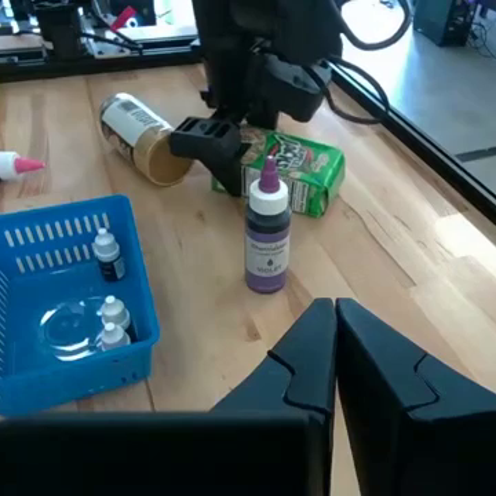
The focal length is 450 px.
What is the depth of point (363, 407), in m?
0.08
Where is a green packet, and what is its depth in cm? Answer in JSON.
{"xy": [310, 163], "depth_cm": 44.8}
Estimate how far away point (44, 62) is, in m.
0.62
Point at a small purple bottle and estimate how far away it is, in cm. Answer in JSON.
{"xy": [267, 212], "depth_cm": 31.7}
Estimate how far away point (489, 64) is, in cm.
313.3
